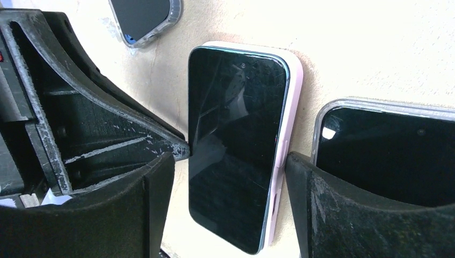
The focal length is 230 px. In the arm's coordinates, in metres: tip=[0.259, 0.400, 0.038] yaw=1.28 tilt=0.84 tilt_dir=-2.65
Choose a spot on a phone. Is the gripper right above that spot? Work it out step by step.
Phone: pixel (245, 77)
Spot straight below the gripper: (236, 153)
Gap right in the picture ≈ 0.007 m
Gap up in the picture ≈ 0.050 m
Picture right, in the arm's axes = (cos(yaw), sin(yaw)) = (cos(1.28), sin(1.28)) = (0.287, 0.958)
Picture up, in the arm's axes = (-sin(yaw), cos(yaw)) = (-0.958, 0.287)
Move = gap right × picture right + gap up × picture up = 0.007 × (0.287, 0.958) + 0.050 × (-0.958, 0.287) = (-0.046, 0.021) m
New position = tip + move = (0.259, 0.400) + (-0.046, 0.021) = (0.213, 0.421) m
Length of the move = √((-0.046)² + 0.021²) = 0.051 m
Lined up (within 0.02 m)? 0.051 ≥ 0.02, so no
